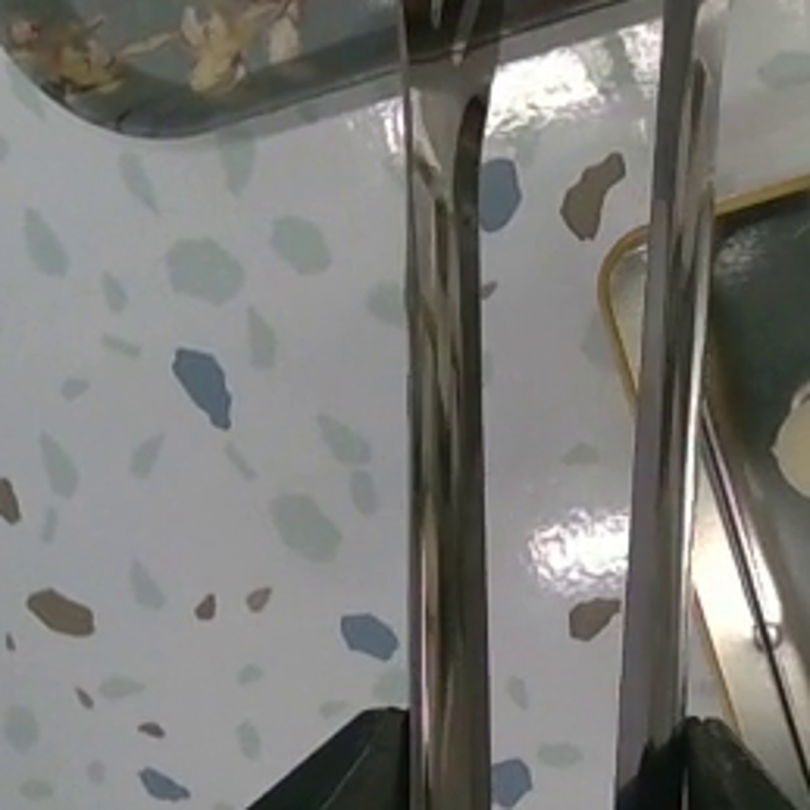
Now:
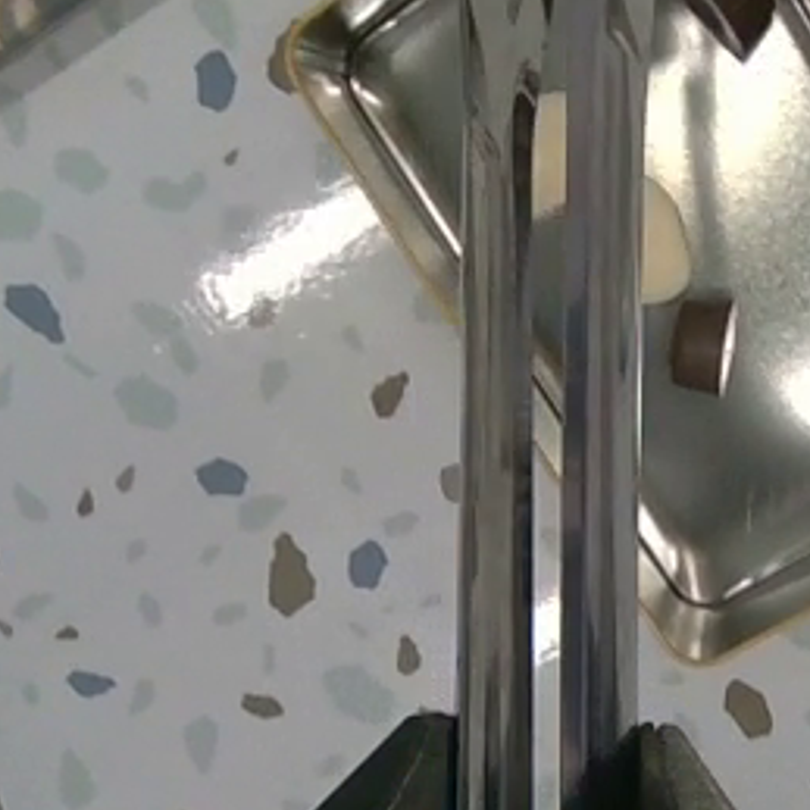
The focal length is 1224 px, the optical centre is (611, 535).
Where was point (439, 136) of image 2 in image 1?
[753, 354]
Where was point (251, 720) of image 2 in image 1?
out of view
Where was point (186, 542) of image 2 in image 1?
[308, 687]
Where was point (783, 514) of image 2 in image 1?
out of view
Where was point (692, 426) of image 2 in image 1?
out of view
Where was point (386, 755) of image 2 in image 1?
on the gripper
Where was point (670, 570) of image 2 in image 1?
out of view
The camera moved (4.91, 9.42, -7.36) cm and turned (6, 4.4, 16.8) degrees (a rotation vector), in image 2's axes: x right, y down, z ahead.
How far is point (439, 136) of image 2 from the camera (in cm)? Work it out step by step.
Match in image 1: (753, 354)
Lens distortion: small
With the camera's turn undone = (753, 354) rotated by (-6, -4.4, -16.8) degrees = (620, 463)
Parallax in y = 463 - 136 = 327 px
Pixels from centre = 463 - 535 = -72 px
Depth = (focal length * move down - pixels from centre * move ahead) / parallax = (1224 * 9.42 - (-72) * (-7.36)) / 327 = (11530.08 - 529.92) / 327 = 11000.16 / 327 = 33.6 cm
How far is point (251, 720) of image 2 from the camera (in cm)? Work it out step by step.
Match in image 1: out of view, so can't triangulate
Depth ≈ 39.5 cm
